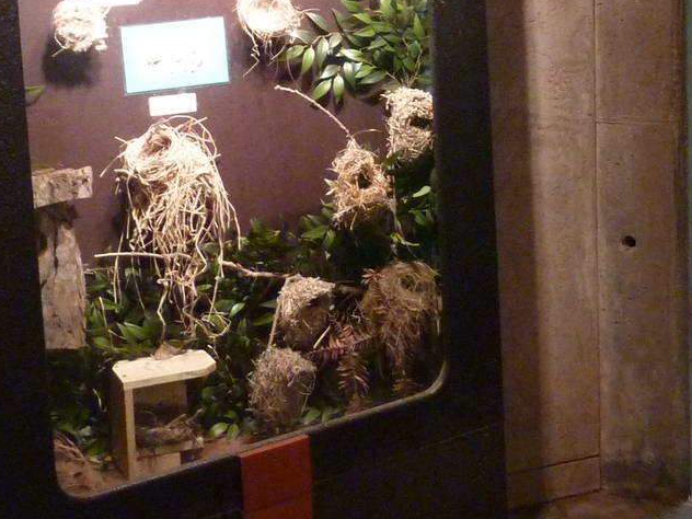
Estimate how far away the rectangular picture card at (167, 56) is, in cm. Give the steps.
Edge pixels: (122, 61), (228, 50)
True span ≈ 23.0 cm
Span in the image = √((228 - 122)² + (61 - 50)²) = 107 px
Focal length ≈ 1520 px
Depth = focal length · true span / span in the image = 1520 · 23.0 / 107 = 326.7 cm
